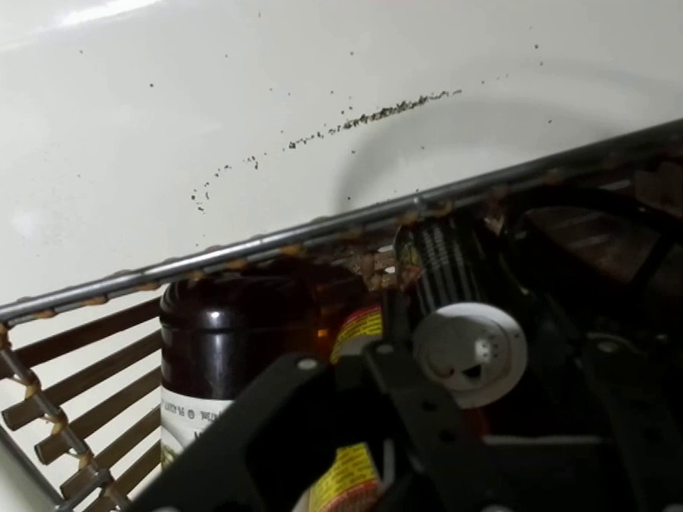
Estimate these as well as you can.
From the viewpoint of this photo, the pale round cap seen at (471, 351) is 0.16 meters away.
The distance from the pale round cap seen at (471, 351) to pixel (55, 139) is 0.21 meters.
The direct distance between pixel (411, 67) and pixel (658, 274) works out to 0.15 meters.
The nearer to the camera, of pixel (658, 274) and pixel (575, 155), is pixel (575, 155).
